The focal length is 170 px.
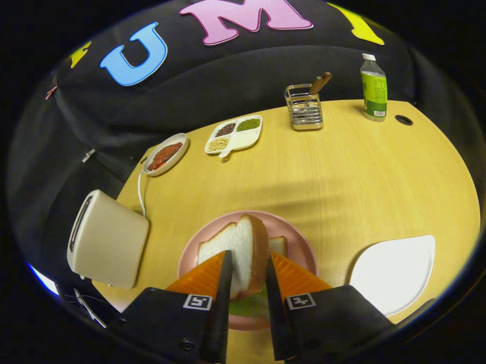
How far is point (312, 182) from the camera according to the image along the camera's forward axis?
10.38 inches

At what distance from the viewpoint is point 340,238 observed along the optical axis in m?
0.186

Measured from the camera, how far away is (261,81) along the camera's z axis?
18.28 inches

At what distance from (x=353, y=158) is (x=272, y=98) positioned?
1.314ft

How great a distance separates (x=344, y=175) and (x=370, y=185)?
52mm

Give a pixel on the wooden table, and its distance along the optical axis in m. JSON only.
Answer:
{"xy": [351, 176], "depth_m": 0.238}

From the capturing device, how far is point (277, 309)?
5.9cm

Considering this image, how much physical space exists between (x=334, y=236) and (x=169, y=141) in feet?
2.136

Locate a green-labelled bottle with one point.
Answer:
(374, 91)

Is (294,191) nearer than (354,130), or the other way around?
(294,191)

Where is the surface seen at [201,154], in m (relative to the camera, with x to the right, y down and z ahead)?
(-0.125, -0.094, 0.473)

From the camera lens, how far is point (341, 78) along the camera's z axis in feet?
1.271

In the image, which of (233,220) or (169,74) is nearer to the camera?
(233,220)

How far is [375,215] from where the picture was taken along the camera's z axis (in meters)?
0.179

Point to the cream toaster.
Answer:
(106, 240)

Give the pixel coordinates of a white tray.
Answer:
(394, 273)

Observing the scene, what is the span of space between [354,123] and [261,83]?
1.120 ft

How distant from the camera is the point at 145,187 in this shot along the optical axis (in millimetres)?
497

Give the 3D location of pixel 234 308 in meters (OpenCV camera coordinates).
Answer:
(-0.013, 0.189, 0.155)

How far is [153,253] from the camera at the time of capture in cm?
28.8

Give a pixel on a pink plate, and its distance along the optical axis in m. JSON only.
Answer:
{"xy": [298, 242], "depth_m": 0.185}

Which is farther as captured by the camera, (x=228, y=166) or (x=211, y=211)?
(x=228, y=166)
